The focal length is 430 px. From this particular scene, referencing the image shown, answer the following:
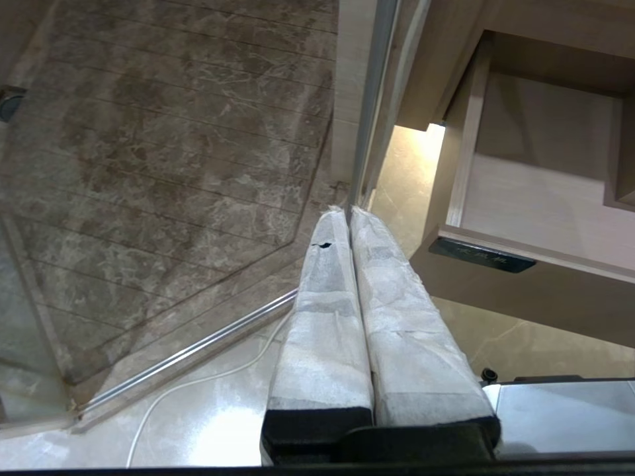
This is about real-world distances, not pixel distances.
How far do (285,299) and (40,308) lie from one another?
1.563ft

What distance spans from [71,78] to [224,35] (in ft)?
1.247

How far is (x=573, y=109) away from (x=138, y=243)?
0.815 metres

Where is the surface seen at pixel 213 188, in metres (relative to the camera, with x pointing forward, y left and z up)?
(0.910, 0.224, 0.106)

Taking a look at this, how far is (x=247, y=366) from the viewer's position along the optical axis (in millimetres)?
772

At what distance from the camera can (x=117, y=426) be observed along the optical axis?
0.733 meters

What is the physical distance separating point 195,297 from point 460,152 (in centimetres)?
54.6

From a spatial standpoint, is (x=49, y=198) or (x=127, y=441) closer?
(x=127, y=441)

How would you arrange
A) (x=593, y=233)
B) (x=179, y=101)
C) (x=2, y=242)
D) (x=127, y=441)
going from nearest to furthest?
(x=593, y=233) → (x=127, y=441) → (x=2, y=242) → (x=179, y=101)

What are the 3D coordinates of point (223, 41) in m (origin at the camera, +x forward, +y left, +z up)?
(1.058, 0.233, 0.489)

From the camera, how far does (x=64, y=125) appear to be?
0.951 meters

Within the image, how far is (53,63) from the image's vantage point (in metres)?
1.020

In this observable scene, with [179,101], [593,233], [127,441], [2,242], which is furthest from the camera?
[179,101]

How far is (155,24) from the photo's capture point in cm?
107.5

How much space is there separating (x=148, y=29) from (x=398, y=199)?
76.2 centimetres

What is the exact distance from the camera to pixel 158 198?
0.895 m

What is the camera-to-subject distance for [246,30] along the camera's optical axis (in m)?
1.073

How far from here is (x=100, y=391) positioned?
0.753 meters

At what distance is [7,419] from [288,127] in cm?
74.0

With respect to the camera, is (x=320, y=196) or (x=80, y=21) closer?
(x=320, y=196)

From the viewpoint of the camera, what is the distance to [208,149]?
944mm

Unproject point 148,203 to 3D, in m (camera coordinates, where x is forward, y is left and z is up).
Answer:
(0.887, 0.355, 0.071)

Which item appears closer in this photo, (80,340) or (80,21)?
(80,340)
